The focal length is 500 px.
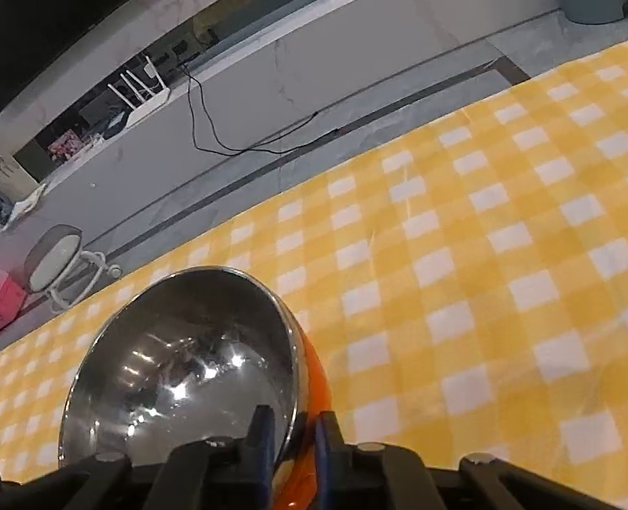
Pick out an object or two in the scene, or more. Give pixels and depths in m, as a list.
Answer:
- cloth (539,267): 0.323 m

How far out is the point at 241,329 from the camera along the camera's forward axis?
0.595ft

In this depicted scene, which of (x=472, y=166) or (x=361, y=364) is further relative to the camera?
(x=472, y=166)

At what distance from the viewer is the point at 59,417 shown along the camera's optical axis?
19.37 inches

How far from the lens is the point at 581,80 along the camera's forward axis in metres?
0.441

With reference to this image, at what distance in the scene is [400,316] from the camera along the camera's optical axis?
14.09 inches

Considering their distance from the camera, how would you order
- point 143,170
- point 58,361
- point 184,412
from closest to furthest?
point 184,412 < point 58,361 < point 143,170

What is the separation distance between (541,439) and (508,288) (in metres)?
0.114

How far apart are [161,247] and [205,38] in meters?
0.792

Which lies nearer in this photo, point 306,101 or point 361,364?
point 361,364

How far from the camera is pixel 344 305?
1.293ft

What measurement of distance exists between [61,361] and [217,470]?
0.582m

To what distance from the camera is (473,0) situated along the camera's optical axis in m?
1.396

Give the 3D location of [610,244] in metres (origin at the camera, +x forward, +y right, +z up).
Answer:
(0.303, 0.204, 0.011)

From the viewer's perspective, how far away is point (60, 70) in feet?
5.553

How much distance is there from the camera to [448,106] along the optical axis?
127.3 centimetres

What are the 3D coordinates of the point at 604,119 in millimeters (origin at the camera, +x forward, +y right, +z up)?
(387, 260, 127)

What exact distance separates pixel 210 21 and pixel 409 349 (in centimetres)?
166.9
